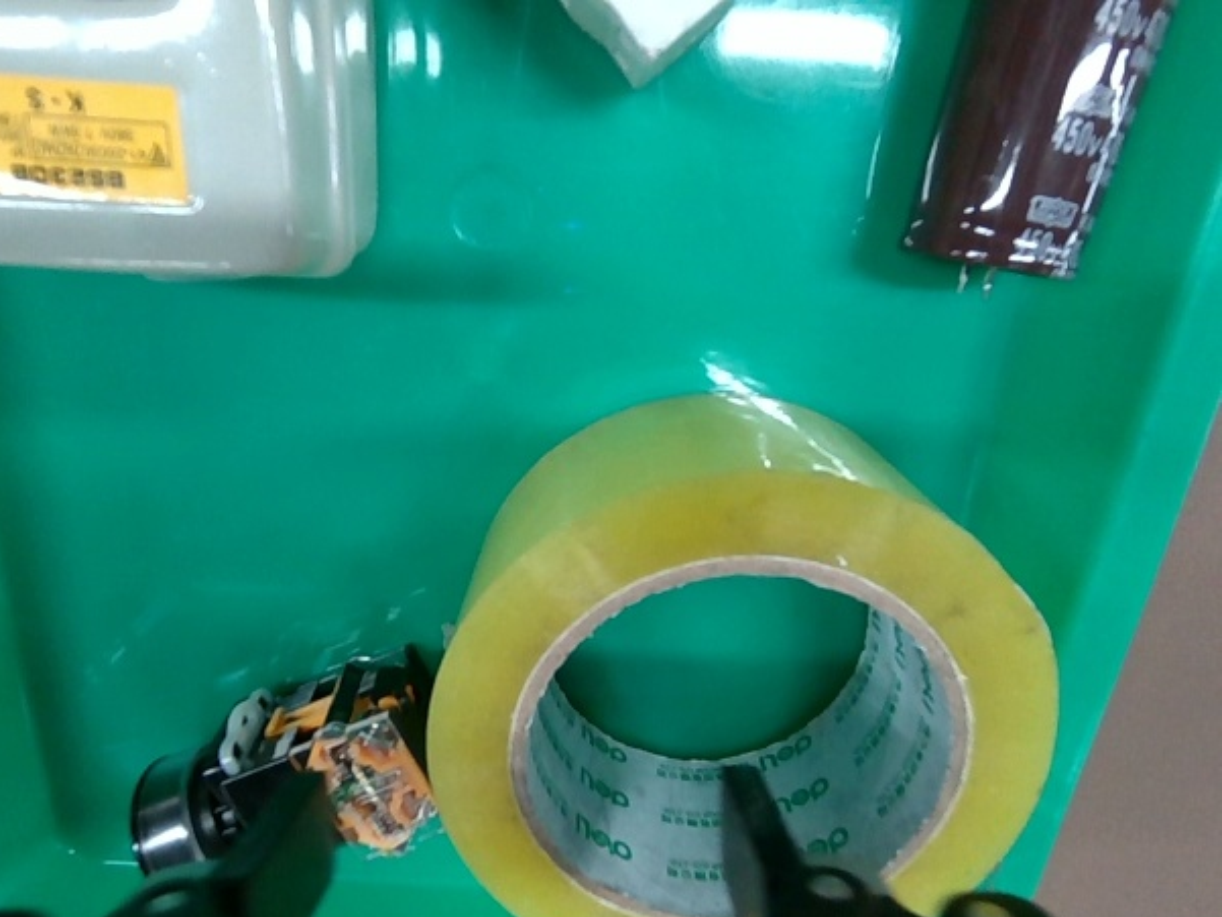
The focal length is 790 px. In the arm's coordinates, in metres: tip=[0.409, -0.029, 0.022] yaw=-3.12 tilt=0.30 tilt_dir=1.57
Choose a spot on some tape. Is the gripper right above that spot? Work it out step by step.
Tape: pixel (907, 783)
Going straight down, the gripper lands at: (528, 794)
Offset right in the image: about 0.075 m
Offset up in the image: about 0.006 m
Image right, in the arm's axes = (cos(yaw), sin(yaw)) = (cos(-3.12), sin(-3.12)) = (-1.000, -0.022)
Image up, in the arm's axes = (-sin(yaw), cos(yaw)) = (0.022, -1.000)
Move = offset right * image right + offset up * image up = 0.075 * (-1.000, -0.022) + 0.006 * (0.022, -1.000) = (-0.075, -0.008) m
Target = tip + move = (0.409, -0.029) + (-0.075, -0.008) = (0.334, -0.037) m
Distance to move = sqrt((-0.075)^2 + (-0.008)^2) = 0.075 m
Lined up (within 0.02 m)? 0.075 >= 0.02, so no
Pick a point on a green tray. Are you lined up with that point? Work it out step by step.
Green tray: pixel (198, 488)
Going straight down, the gripper lands at: (528, 794)
Offset right in the image: about -0.072 m
Offset up in the image: about 0.059 m
Image right, in the arm's axes = (cos(yaw), sin(yaw)) = (cos(-3.12), sin(-3.12)) = (-1.000, -0.022)
Image up, in the arm's axes = (-sin(yaw), cos(yaw)) = (0.022, -1.000)
Move = offset right * image right + offset up * image up = -0.072 * (-1.000, -0.022) + 0.059 * (0.022, -1.000) = (0.073, -0.057) m
Target = tip + move = (0.409, -0.029) + (0.073, -0.057) = (0.482, -0.086) m
Distance to move = sqrt(0.073^2 + (-0.057)^2) = 0.093 m
Lined up (within 0.02 m)? 0.093 >= 0.02, so no
